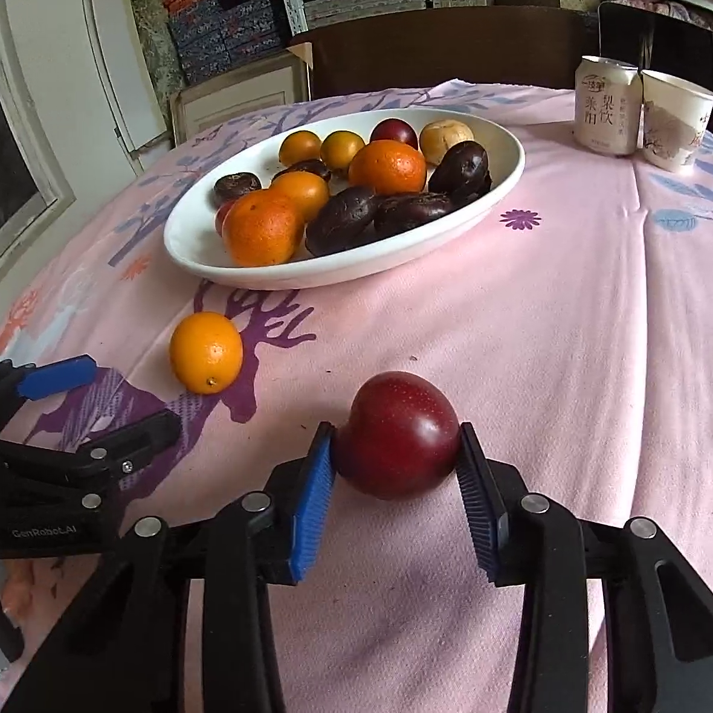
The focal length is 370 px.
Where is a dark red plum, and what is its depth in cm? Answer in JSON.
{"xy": [397, 432], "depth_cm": 9.9}
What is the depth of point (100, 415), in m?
0.163
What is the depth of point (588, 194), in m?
0.224
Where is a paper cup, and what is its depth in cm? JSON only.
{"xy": [677, 119], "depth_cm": 20.0}
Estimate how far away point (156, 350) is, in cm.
18.8
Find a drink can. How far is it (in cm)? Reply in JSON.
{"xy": [606, 104], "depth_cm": 23.4}
